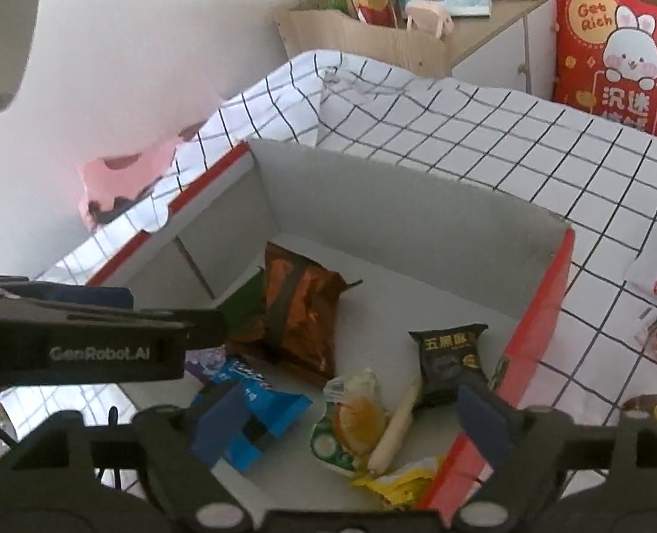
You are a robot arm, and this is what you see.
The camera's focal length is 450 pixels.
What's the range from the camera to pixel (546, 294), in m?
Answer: 0.202
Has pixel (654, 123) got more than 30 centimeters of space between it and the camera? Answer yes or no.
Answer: yes
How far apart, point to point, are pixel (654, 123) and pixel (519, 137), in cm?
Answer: 55.8
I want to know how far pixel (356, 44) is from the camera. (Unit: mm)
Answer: 622
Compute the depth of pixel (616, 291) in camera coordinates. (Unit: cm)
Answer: 29.4
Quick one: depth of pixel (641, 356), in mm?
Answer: 254
